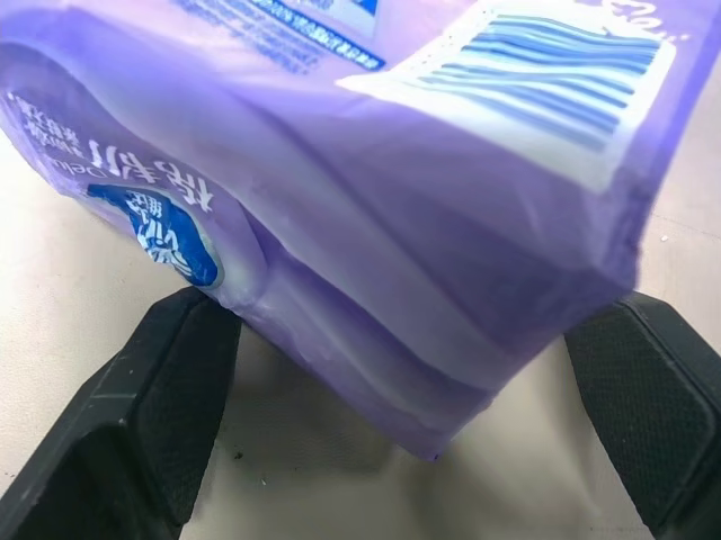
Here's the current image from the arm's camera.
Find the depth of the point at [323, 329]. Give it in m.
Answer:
Around 0.065 meters.
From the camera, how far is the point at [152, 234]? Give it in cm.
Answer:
Around 7.3 centimeters.
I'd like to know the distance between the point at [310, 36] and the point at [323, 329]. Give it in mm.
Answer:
Around 42 millimeters.
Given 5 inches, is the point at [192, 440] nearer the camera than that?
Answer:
Yes.
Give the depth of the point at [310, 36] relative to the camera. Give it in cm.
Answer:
Around 6.3 centimeters.
